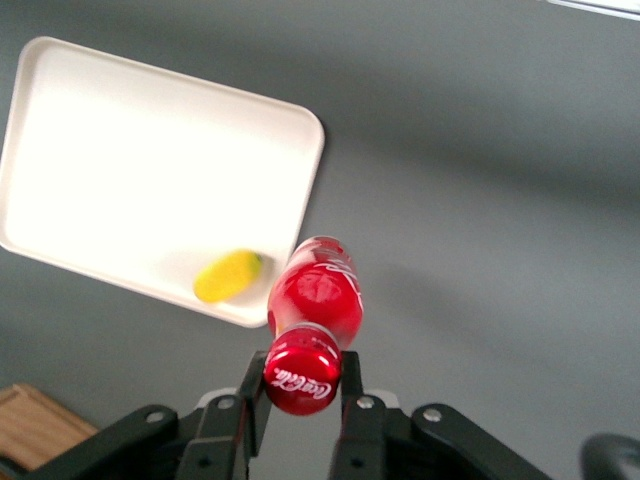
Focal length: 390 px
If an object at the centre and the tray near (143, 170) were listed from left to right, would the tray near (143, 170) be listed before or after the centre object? before
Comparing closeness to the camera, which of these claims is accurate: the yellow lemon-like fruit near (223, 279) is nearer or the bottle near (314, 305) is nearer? the bottle is nearer
